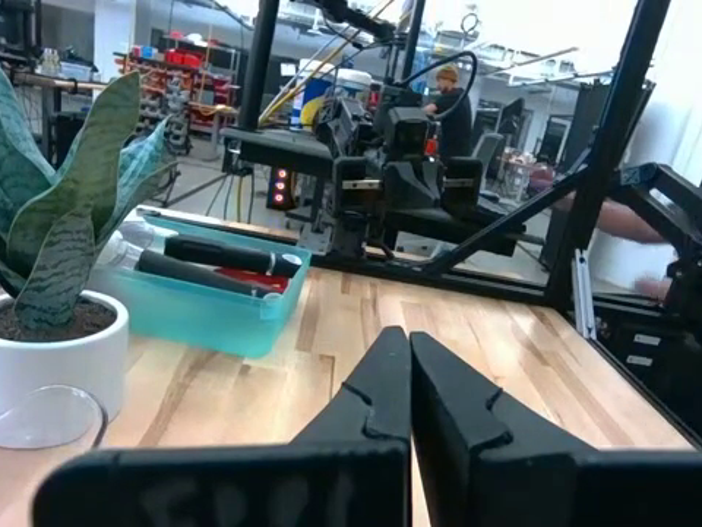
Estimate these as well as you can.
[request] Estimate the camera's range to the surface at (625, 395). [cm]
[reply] 48.8 cm.
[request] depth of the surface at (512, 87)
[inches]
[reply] 143.3 in.
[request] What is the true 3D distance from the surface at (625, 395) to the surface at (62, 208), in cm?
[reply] 53.7 cm.
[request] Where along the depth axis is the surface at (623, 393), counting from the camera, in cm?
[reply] 49.4 cm.
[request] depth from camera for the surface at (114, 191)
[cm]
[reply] 32.1 cm.
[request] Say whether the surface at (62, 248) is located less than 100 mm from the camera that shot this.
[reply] No.
